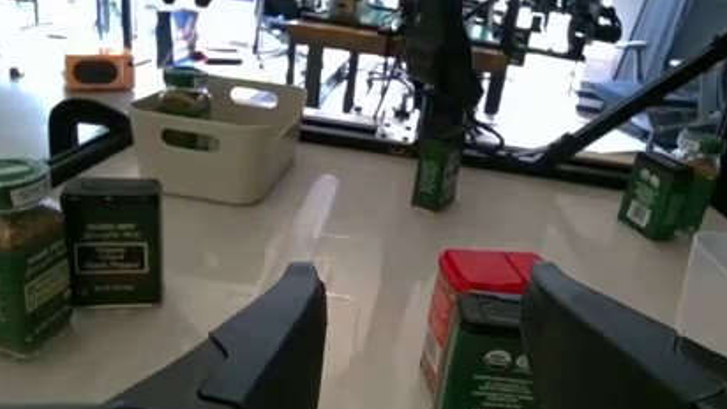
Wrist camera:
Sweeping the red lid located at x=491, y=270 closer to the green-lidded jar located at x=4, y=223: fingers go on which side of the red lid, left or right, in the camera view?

right

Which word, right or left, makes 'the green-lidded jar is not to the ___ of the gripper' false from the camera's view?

left

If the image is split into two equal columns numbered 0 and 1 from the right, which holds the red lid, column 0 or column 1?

column 0

